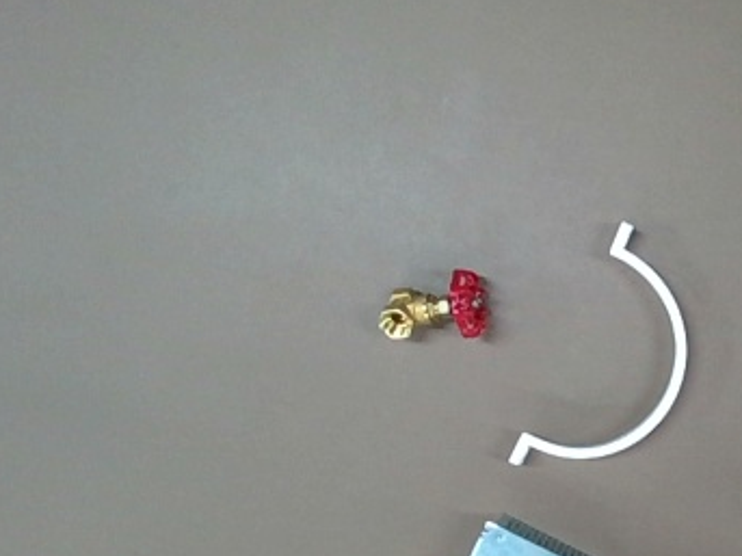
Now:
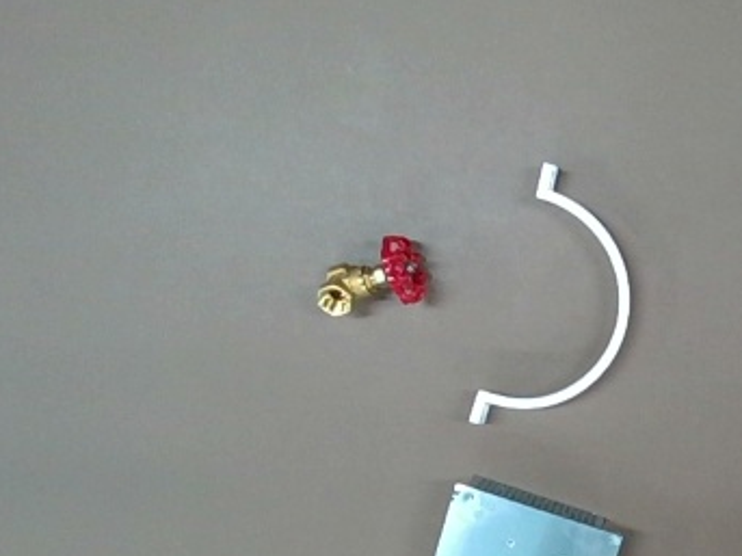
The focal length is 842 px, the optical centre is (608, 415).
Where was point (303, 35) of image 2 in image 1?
[406, 63]
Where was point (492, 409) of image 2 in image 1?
[532, 453]
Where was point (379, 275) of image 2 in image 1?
[444, 306]
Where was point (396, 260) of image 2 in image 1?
[463, 295]
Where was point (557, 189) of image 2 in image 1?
[629, 248]
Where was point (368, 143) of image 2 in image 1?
[452, 176]
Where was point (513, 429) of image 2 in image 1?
[550, 475]
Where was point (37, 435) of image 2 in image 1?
[75, 410]
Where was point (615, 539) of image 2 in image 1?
out of view
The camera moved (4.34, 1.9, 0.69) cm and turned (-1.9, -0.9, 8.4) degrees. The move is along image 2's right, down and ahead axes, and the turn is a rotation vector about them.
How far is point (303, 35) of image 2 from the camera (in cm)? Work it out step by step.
In image 1: (406, 63)
Lens distortion: small
With the camera's turn undone = (406, 63) rotated by (1.9, 0.9, -8.4) degrees = (365, 64)
Shift in x = 365 - 303 = 62 px
Pixels from centre = 365 - 608 = -243 px
Depth = (focal length * move right - pixels from centre * move ahead) / shift = (842 * 4.34 - (-243) * 0.69) / 62 = (3654.28 - (-167.67)) / 62 = 3821.95 / 62 = 61.6 cm
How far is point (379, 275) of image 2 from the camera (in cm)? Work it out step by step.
In image 1: (444, 306)
Lens distortion: small
With the camera's turn undone = (444, 306) rotated by (1.9, 0.9, -8.4) degrees = (441, 302)
Shift in x = 441 - 379 = 62 px
Pixels from centre = 441 - 608 = -167 px
Depth = (focal length * move right - pixels from centre * move ahead) / shift = (842 * 4.34 - (-167) * 0.69) / 62 = (3654.28 - (-115.23)) / 62 = 3769.51 / 62 = 60.8 cm
